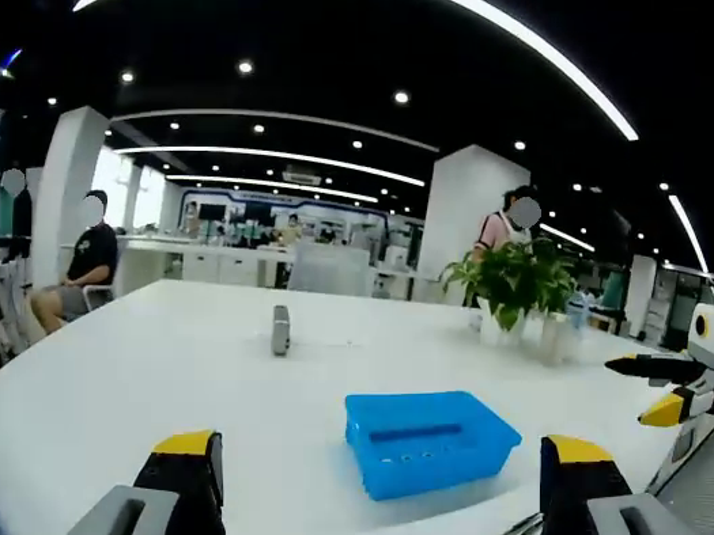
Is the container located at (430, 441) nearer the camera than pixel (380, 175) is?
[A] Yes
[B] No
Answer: A
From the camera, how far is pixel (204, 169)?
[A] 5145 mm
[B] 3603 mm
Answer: A
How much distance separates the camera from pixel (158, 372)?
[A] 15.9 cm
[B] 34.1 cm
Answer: B
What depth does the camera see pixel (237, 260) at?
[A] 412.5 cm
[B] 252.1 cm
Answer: B
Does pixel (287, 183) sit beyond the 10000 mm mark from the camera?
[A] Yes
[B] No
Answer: B
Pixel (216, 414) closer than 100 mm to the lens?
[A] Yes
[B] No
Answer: B
